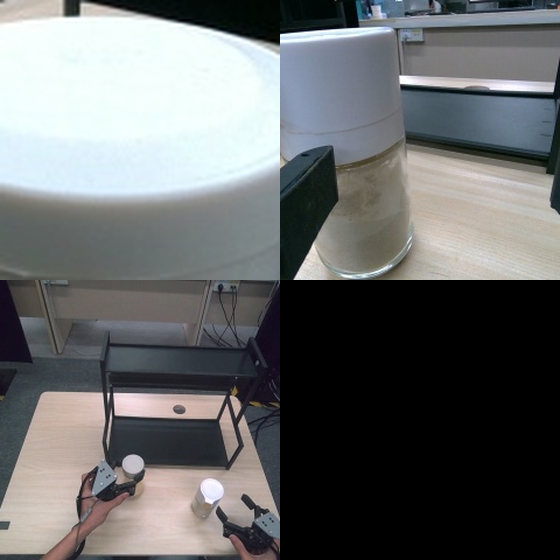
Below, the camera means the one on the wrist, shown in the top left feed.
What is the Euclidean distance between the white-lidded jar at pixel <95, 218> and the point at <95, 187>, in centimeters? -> It comes to 0.3 cm.
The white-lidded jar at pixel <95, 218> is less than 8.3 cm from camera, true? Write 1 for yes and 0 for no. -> 1
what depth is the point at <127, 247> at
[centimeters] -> It's 6.7 cm away.
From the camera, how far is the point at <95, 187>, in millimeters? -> Roughly 65 mm from the viewpoint.
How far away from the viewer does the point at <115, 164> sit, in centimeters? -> Looks like 6.9 cm.
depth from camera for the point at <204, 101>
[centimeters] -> Around 8.4 cm.
